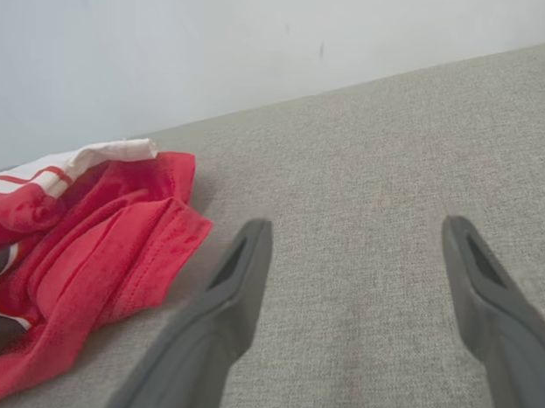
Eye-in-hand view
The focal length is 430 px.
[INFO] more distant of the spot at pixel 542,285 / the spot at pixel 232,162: the spot at pixel 232,162
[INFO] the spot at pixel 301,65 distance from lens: 56.1 cm
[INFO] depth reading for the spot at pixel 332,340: 16.6 cm
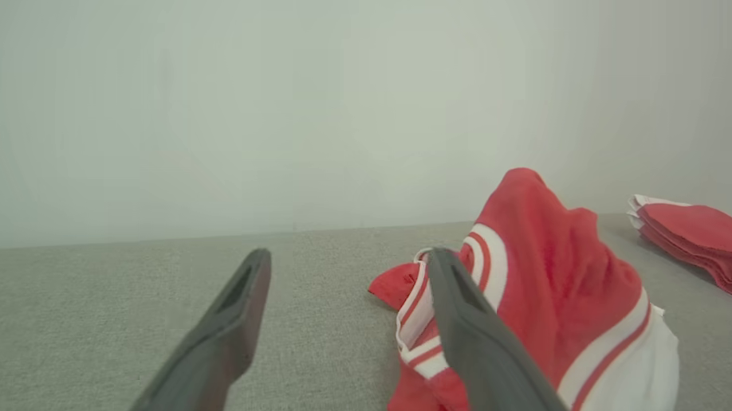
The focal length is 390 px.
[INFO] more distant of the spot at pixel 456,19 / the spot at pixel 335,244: the spot at pixel 456,19
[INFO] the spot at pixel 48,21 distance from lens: 39.1 cm
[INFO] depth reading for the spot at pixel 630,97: 67.0 cm
